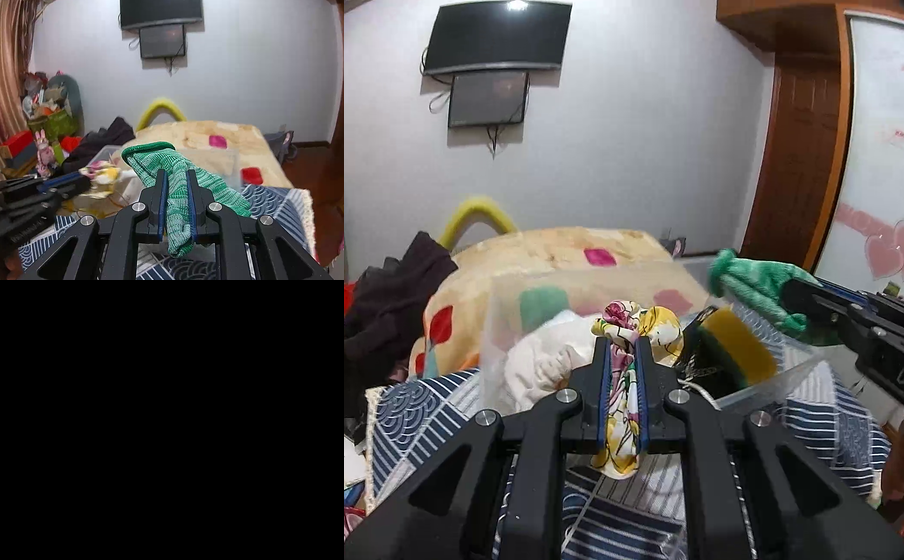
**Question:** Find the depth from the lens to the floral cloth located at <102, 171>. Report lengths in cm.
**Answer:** roughly 17.7 centimeters

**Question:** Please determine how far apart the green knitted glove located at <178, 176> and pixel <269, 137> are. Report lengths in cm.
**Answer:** roughly 158.9 centimeters

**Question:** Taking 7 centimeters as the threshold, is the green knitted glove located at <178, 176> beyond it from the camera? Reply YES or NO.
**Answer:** YES

